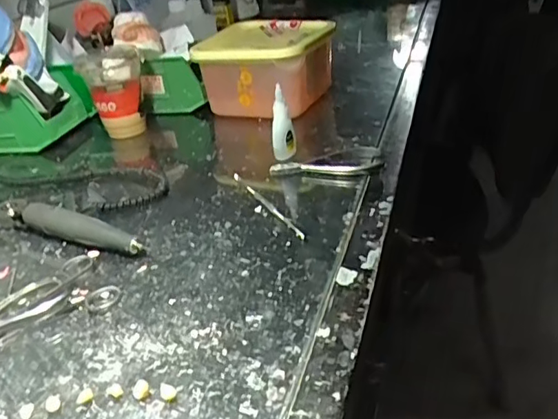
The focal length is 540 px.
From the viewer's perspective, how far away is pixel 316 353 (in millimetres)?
367

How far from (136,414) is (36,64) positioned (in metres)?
0.61

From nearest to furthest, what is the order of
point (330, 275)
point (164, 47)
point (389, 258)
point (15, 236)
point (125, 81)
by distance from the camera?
point (330, 275), point (15, 236), point (389, 258), point (125, 81), point (164, 47)

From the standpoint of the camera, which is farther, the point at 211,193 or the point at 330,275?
the point at 211,193

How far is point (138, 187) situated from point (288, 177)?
183mm

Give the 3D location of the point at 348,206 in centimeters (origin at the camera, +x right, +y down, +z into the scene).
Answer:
(6.8, -0.3, 52.5)

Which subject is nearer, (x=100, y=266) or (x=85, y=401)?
(x=85, y=401)

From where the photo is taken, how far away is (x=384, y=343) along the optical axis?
4.584 ft

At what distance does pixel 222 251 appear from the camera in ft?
1.60

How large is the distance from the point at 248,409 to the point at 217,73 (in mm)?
534

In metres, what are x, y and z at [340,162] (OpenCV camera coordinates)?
(0.069, -0.052, 0.599)

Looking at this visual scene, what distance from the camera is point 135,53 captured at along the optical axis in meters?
0.75

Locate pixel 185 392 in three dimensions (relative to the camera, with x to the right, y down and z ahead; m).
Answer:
(-0.060, 0.118, 0.348)

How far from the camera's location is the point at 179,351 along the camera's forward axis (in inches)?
15.01

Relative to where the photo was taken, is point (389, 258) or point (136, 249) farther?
point (389, 258)

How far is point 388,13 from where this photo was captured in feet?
4.70

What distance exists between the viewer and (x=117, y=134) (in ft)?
2.55

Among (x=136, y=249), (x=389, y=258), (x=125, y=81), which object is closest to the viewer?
(x=136, y=249)

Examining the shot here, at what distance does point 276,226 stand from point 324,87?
37.9 cm

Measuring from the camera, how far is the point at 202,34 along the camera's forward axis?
42.20 inches

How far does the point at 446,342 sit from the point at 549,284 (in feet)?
1.07

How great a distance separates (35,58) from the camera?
0.78 meters

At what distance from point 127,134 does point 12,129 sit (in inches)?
6.19
